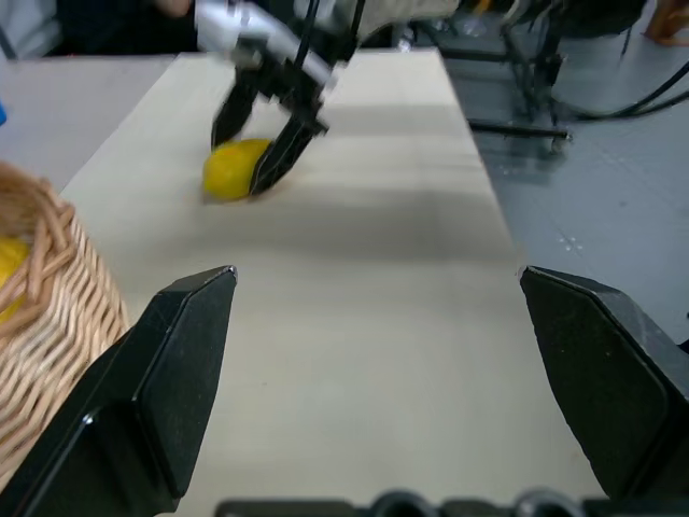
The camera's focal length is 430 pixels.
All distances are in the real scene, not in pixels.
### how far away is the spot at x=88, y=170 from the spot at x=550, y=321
0.455 m

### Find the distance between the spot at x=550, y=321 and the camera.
0.087 m

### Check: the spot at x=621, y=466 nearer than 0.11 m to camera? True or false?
True

